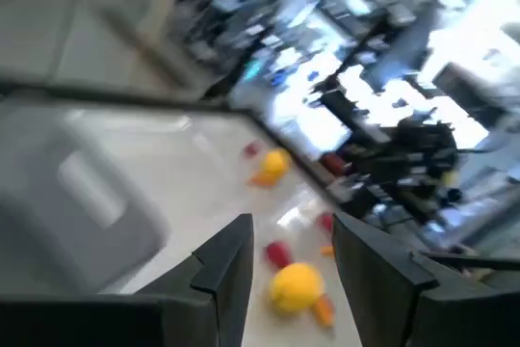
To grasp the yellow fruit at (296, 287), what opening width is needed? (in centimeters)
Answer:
4.6 centimeters
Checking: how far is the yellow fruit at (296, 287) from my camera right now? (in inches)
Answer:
Depth: 12.7 inches.
